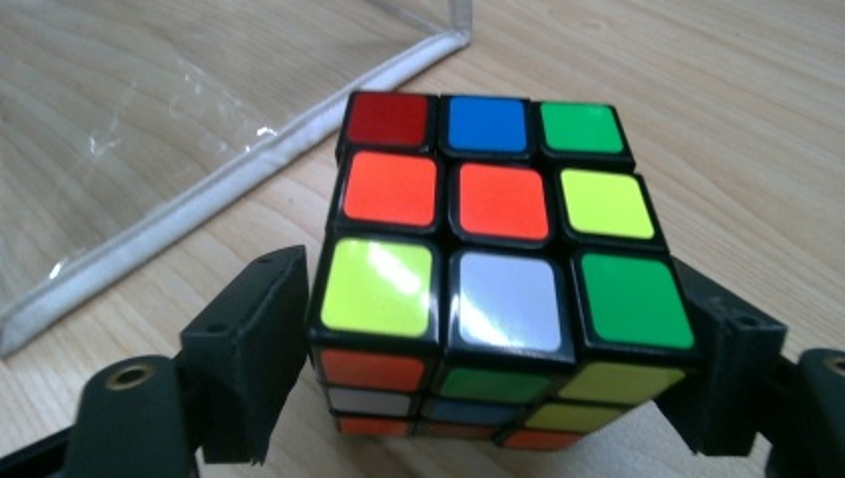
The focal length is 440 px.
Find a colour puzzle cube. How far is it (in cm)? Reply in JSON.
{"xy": [501, 331], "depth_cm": 5.6}
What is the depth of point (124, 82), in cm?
17.3
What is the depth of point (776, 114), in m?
0.186
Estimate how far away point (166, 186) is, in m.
0.143
